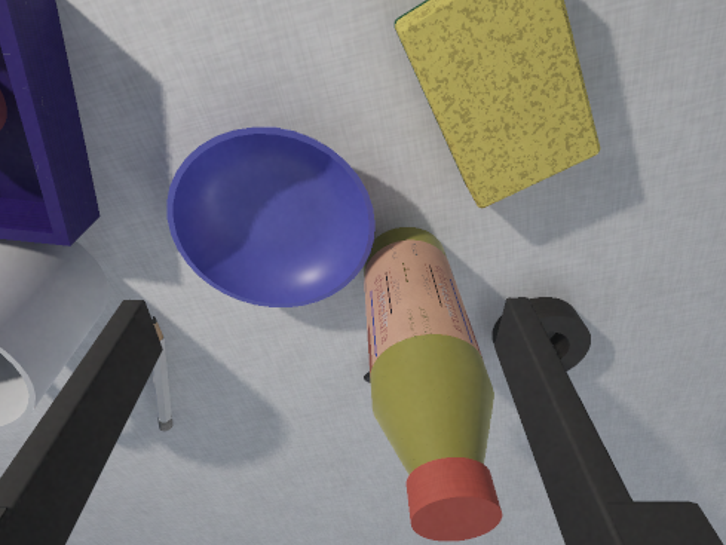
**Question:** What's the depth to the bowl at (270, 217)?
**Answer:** about 24.0 centimetres

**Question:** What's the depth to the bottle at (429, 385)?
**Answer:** about 16.2 centimetres

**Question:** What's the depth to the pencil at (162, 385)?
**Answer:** about 31.0 centimetres

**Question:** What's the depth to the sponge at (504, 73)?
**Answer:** about 17.7 centimetres

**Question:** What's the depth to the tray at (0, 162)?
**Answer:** about 21.7 centimetres

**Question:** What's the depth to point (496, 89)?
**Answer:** about 18.1 centimetres

